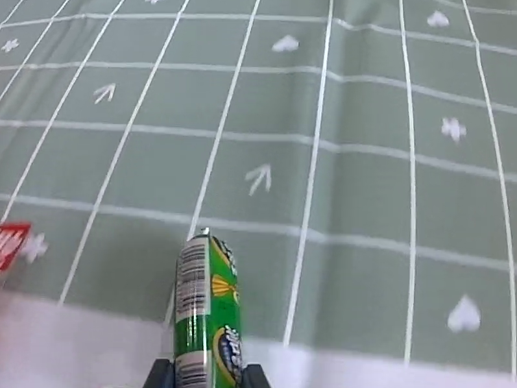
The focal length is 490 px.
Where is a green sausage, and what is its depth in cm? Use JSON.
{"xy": [207, 342], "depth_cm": 13.9}
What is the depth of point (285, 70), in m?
0.247
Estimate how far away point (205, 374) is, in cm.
13.3
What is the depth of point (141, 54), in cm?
27.0
